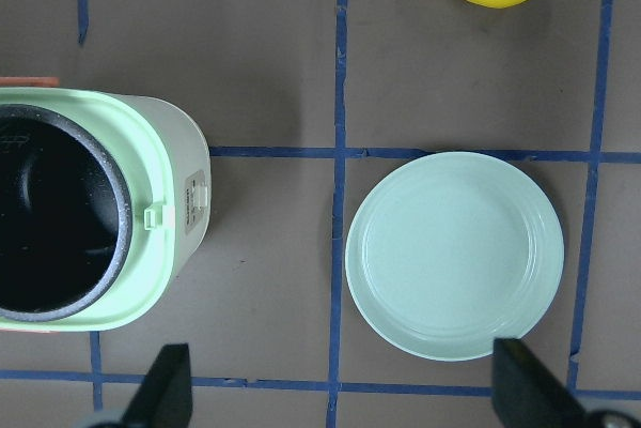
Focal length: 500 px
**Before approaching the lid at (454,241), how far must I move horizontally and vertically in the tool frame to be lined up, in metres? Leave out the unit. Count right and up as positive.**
0.134, -0.044

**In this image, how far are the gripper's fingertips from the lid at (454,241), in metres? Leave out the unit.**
0.343

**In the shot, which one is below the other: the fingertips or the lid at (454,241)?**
the fingertips

